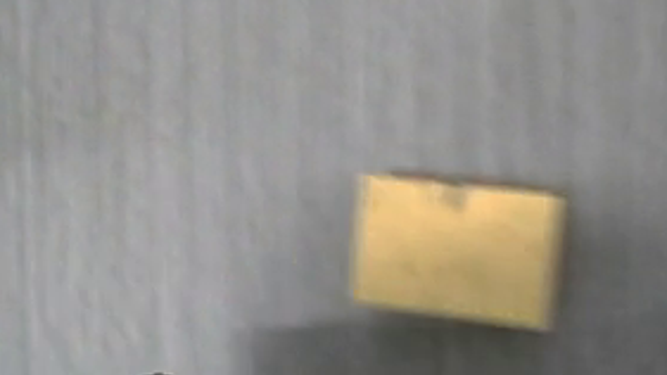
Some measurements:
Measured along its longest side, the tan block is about 3.3 cm.
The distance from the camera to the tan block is 15.1 cm.
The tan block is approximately 2.2 cm in width.
